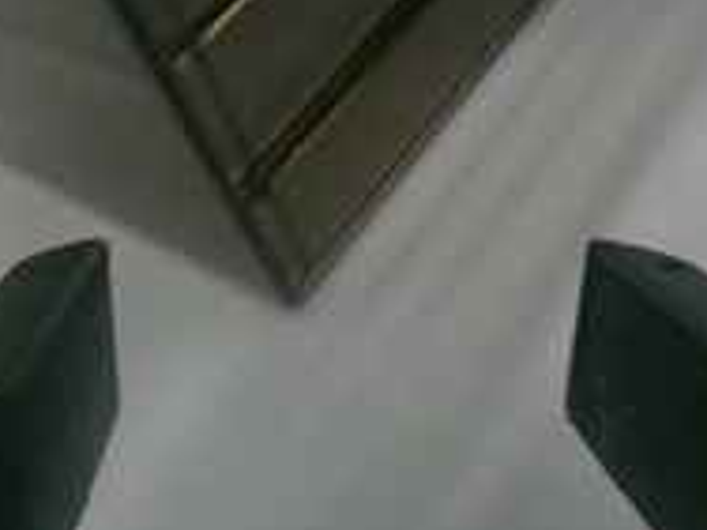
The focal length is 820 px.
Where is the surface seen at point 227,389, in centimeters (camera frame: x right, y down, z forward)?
(-2.7, 2.7, 17.4)

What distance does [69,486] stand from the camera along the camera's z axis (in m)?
0.086

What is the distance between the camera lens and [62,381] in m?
0.086

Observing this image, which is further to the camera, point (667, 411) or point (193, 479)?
point (193, 479)

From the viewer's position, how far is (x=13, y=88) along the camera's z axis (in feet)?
0.579

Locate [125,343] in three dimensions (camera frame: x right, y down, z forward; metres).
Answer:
(-0.054, 0.019, 0.189)

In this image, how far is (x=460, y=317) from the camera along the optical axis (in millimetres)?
171

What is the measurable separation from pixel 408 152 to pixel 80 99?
0.245 feet

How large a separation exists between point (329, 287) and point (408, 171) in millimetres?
36

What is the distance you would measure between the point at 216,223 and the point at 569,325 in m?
0.073

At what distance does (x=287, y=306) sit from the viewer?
0.184 m

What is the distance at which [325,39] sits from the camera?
0.156 meters

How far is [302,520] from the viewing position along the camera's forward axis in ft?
0.499

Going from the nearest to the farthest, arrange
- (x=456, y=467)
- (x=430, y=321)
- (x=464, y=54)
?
(x=456, y=467) < (x=430, y=321) < (x=464, y=54)

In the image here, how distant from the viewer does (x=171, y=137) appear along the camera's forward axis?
14.3 centimetres

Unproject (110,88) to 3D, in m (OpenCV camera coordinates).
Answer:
(-0.043, -0.031, 0.143)

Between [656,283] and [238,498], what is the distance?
9.8cm

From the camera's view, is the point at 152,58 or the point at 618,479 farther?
the point at 152,58

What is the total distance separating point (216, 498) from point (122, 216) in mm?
81

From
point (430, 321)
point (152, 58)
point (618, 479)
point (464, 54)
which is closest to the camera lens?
point (618, 479)

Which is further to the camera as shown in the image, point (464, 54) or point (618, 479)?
point (464, 54)

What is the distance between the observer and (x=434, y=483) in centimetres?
15.1

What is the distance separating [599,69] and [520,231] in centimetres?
5.1
